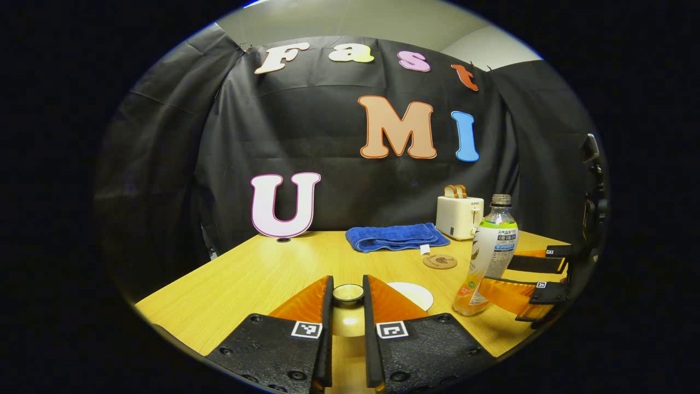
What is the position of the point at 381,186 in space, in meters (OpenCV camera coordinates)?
(0.142, -0.070, 0.699)

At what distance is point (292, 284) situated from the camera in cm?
29.7

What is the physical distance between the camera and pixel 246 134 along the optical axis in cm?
63.6

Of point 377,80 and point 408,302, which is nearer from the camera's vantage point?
point 408,302

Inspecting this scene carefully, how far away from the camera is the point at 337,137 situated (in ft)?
2.19

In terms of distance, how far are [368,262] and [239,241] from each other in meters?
0.58

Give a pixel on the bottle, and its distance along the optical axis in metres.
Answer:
[488, 257], 0.131 metres

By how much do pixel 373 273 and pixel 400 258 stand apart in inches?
4.55

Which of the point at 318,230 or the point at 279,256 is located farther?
the point at 318,230

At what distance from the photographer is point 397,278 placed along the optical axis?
0.32 m

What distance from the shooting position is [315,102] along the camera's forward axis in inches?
25.29

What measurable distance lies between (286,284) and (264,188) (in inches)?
19.98

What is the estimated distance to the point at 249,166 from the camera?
659 millimetres

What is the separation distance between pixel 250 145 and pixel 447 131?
2.951ft

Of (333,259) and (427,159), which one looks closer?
(333,259)

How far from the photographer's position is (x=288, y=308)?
0.305ft

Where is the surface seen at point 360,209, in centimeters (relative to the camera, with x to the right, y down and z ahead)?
(5.8, 3.6, 71.5)

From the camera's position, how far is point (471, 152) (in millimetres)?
666
